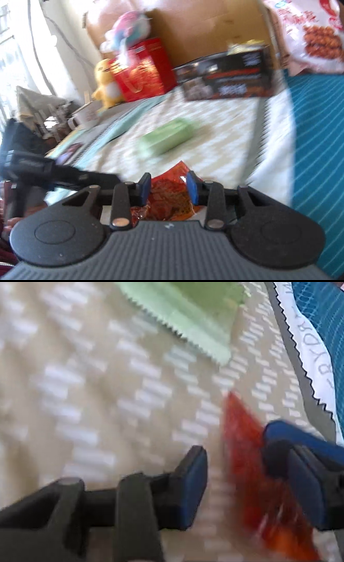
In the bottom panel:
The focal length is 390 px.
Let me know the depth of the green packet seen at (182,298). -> 17.5 cm
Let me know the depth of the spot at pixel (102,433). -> 14.2 cm
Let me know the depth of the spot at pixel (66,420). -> 13.3 cm
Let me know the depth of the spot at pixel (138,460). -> 14.8 cm
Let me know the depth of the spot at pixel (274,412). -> 23.4 cm
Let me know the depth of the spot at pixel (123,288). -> 17.3 cm
